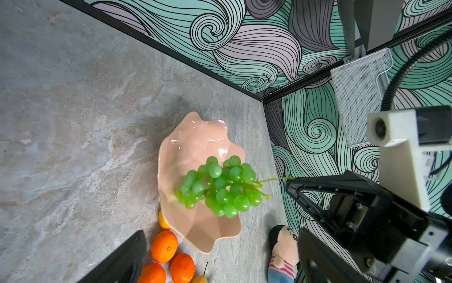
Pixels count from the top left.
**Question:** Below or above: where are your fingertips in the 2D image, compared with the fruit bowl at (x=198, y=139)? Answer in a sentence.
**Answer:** The fingertips appear below the fruit bowl at (x=198, y=139) in the 2D image.

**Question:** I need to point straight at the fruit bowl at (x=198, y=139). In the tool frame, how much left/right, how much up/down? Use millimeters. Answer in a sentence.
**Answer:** The alignment correction needed for the fruit bowl at (x=198, y=139) in the end effector's frame is 51 millimeters left and 67 millimeters down.

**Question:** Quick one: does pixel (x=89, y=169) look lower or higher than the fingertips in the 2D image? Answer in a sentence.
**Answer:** Pixel (x=89, y=169) is higher in the 2D image.

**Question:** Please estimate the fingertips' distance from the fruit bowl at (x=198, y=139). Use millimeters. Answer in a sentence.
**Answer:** Measured at the fingertips, my distance to the fruit bowl at (x=198, y=139) is 285 millimeters.

